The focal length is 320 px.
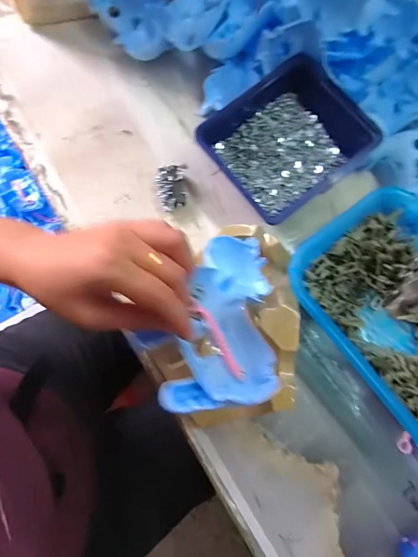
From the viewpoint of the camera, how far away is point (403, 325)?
14.73 inches

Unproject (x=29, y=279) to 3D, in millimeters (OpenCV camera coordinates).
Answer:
(-122, 1, 220)

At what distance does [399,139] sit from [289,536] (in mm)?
470

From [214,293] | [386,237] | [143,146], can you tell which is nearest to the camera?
[214,293]

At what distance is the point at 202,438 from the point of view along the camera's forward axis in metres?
0.33

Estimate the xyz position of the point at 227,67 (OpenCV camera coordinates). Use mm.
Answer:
(23, -268, 410)

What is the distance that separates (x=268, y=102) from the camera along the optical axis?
1.293ft

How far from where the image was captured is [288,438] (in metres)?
0.33

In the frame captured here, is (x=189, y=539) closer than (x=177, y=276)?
No

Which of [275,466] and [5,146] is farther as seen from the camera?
[5,146]

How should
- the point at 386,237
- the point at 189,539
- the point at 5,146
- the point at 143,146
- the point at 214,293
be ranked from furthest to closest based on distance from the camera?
1. the point at 189,539
2. the point at 5,146
3. the point at 143,146
4. the point at 386,237
5. the point at 214,293

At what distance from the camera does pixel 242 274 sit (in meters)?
0.32

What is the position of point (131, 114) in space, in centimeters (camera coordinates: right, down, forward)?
(-10.1, -21.4, 42.1)

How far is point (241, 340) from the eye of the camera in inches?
10.84

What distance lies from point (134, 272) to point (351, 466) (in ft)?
1.00

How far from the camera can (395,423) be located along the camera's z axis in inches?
13.89

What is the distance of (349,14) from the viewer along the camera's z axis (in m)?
0.34

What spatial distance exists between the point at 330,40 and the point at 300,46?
35 millimetres

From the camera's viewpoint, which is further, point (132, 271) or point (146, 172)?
point (146, 172)

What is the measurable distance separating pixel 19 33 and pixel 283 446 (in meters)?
0.61

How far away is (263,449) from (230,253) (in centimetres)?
20.4

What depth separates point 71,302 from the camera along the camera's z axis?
0.699 feet

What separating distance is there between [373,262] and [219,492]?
29.8 centimetres
